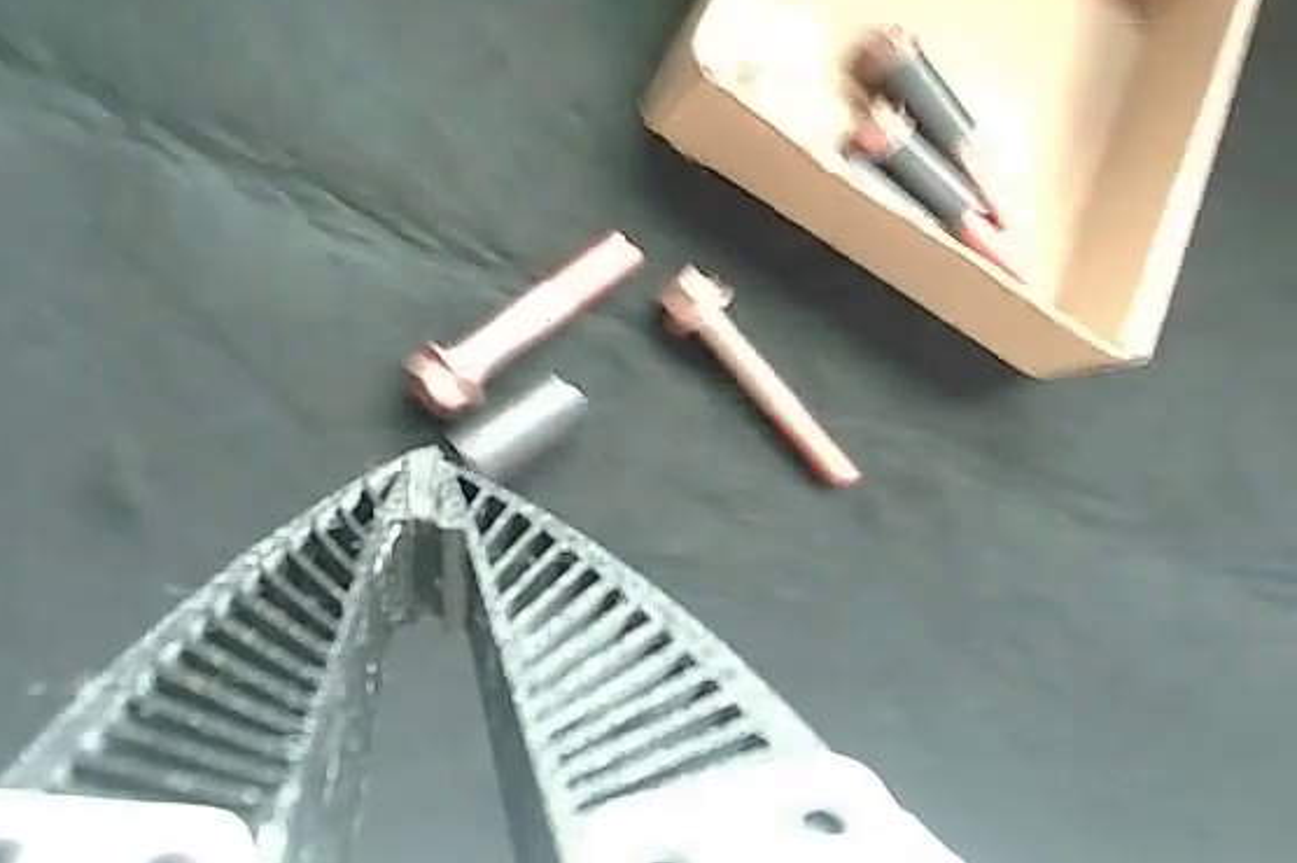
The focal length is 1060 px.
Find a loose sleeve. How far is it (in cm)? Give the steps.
Position in the image: (521, 421)
Opposite edges: (507, 402), (538, 456)
Size in the image = √((538 − 507)² + (456 − 402)²) = 62 px
Physical size ≈ 1.6 cm
Distance from the camera = focal length × physical size / size in the image = 1060 × 1.6 / 62 = 27.4 cm
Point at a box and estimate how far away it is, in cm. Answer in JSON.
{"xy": [740, 127], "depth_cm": 27.0}
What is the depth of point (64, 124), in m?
0.258
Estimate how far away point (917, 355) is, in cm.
31.3
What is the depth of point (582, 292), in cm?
27.2
